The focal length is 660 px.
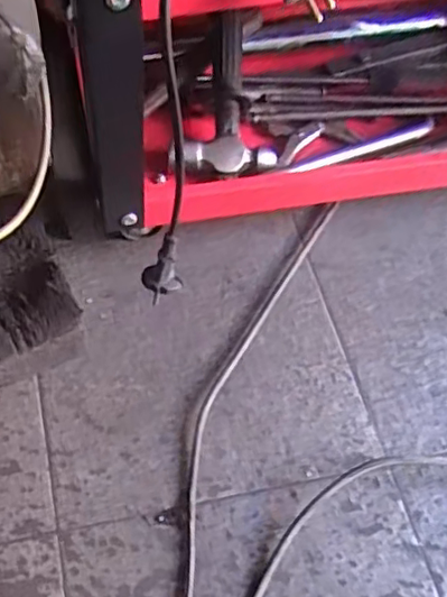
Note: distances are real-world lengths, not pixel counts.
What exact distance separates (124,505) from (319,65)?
0.504m

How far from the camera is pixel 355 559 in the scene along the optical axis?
1.856 ft

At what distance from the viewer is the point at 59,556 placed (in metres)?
0.538

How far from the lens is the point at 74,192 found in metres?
0.662

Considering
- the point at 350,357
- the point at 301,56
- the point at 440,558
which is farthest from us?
the point at 301,56

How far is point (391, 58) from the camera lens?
2.499 feet

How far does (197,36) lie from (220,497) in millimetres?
475

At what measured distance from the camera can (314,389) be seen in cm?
64.2

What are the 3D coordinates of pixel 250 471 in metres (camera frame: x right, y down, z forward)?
(0.022, 0.156, 0.595)

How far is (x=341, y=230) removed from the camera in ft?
2.445

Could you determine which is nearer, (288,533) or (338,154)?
(288,533)

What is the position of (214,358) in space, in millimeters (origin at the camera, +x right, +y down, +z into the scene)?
(-11, 60, 650)

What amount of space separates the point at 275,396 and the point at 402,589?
19.4 cm

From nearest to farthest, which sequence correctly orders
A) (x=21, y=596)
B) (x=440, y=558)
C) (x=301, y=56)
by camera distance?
(x=21, y=596), (x=440, y=558), (x=301, y=56)

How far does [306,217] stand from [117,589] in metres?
0.428

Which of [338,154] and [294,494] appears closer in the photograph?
[294,494]

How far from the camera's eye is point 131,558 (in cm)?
54.3

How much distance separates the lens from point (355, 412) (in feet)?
2.085

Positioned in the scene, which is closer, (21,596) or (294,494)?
(21,596)

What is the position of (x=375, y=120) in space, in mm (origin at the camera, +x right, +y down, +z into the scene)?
(157, -187, 737)

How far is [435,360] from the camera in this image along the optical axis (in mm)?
673

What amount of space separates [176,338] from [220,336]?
44 millimetres

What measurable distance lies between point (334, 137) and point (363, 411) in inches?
11.50
